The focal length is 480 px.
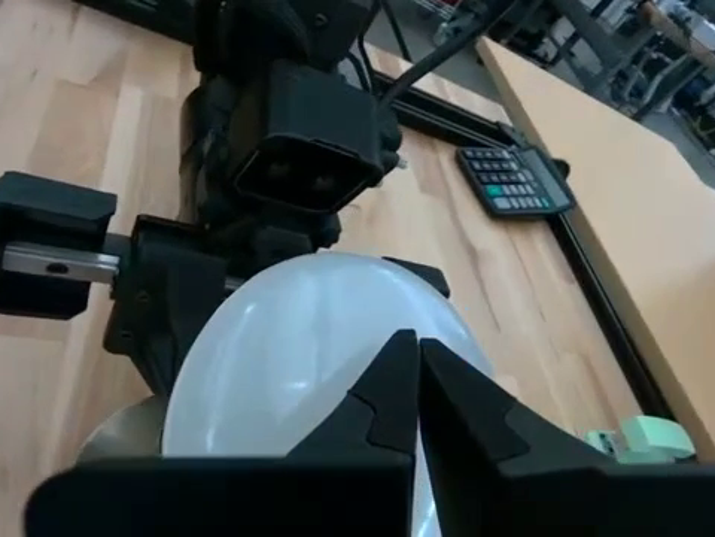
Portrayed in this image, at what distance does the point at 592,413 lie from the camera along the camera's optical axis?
0.455 meters

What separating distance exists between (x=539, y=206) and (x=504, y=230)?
7.4cm

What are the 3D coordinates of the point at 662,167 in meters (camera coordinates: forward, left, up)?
(1.007, -0.654, 0.216)

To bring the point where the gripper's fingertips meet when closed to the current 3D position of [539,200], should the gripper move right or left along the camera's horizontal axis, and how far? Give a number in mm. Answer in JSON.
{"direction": "right", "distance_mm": 219}

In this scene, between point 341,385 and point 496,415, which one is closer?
point 496,415

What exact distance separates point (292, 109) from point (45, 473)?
0.215 m

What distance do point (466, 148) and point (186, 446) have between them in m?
0.568

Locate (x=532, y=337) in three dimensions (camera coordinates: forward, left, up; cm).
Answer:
(47.7, -17.5, -6.9)

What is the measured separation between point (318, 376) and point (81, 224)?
0.109m

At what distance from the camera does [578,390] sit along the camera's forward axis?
0.466 metres

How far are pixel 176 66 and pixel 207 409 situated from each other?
17.31 inches

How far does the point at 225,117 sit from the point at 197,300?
85mm

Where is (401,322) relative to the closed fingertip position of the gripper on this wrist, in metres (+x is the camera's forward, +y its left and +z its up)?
(0.017, 0.003, 0.004)

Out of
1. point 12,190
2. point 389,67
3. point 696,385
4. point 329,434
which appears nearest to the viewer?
point 329,434

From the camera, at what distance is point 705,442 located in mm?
506

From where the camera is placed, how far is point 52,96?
375 millimetres

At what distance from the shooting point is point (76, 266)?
0.562 ft

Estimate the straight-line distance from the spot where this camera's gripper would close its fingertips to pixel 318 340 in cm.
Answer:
2.6

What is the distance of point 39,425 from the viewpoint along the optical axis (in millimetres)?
251

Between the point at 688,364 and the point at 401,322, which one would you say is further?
the point at 688,364

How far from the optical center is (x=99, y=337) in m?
0.289

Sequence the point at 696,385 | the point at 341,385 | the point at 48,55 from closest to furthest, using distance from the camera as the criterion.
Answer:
the point at 341,385, the point at 48,55, the point at 696,385

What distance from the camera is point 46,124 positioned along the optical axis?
0.358 m

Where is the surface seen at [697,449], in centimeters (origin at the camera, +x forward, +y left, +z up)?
(50.2, -36.6, -19.5)

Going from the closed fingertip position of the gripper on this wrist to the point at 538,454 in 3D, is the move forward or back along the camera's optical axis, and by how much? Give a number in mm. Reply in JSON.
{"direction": "back", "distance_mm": 51}

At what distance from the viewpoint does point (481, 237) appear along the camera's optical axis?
1.763 ft

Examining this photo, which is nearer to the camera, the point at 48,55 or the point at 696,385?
the point at 48,55
